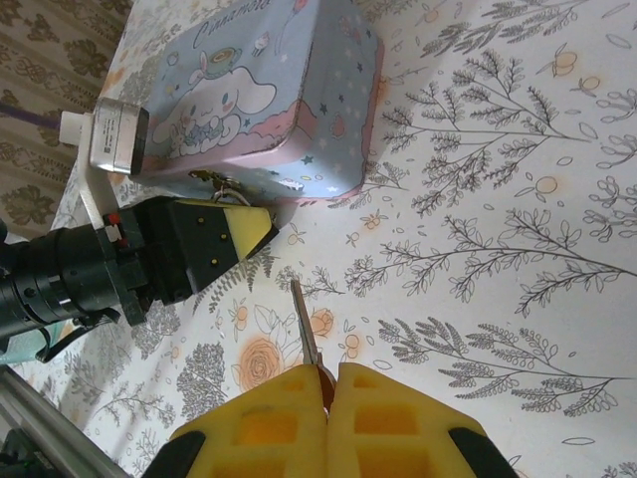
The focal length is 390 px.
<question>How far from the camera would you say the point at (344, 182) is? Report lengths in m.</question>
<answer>0.243</answer>
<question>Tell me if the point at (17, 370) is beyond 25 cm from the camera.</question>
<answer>yes</answer>
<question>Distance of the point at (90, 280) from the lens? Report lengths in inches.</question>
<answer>8.9</answer>
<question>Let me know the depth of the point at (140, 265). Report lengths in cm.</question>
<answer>21.7</answer>
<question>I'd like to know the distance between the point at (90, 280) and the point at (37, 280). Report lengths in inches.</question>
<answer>1.1</answer>
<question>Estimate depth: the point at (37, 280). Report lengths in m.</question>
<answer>0.221</answer>
